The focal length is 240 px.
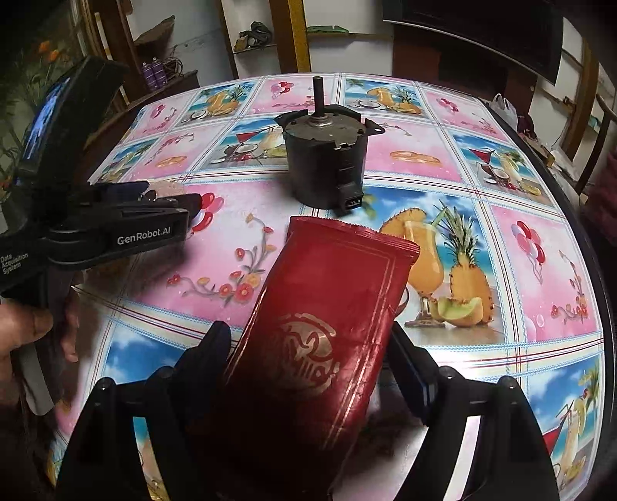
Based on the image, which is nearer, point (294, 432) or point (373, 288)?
point (294, 432)

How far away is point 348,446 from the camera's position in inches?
2.90

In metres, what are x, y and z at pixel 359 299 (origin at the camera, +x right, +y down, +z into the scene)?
(0.025, 0.017, 0.107)

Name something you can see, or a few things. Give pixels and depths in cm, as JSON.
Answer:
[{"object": "red foil pouch", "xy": [320, 331], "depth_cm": 10.0}]

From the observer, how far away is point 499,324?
0.358ft

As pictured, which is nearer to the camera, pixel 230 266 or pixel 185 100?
pixel 230 266

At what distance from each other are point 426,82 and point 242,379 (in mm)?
1611

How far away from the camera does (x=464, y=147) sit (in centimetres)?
21.4

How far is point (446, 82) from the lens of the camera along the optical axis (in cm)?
93.2

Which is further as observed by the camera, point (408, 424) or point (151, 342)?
point (151, 342)

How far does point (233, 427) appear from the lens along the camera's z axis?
0.263 ft

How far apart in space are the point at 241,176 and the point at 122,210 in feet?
0.426

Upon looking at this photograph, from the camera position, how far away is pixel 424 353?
0.083 metres

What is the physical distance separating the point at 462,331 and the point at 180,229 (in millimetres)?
172

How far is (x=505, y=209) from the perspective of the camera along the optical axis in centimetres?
15.8

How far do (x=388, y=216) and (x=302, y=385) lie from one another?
0.128 meters

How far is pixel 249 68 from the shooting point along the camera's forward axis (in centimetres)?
103.9

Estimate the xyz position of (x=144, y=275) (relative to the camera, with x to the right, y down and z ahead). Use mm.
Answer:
(-127, 11, 156)
